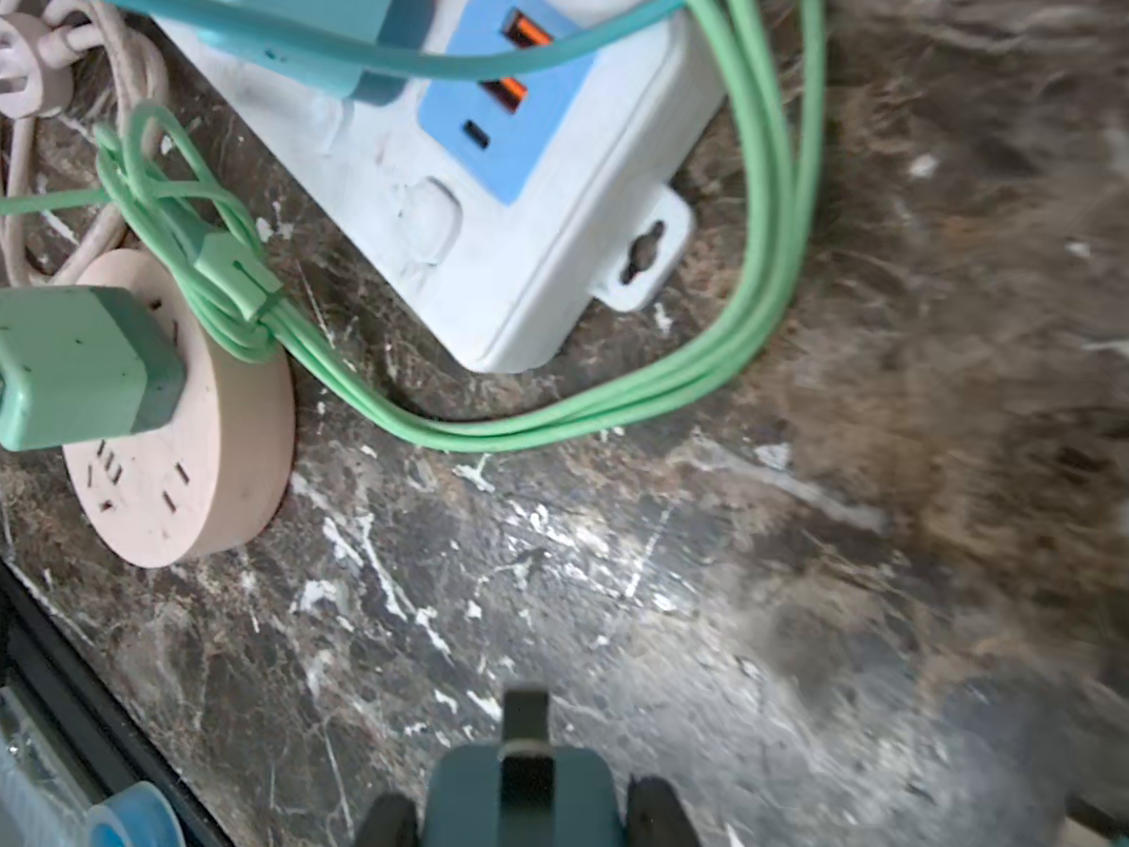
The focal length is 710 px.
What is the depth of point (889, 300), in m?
0.136
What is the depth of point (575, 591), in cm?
18.1
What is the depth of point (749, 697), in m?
0.158
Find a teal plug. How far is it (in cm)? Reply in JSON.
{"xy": [86, 367], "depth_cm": 19.5}
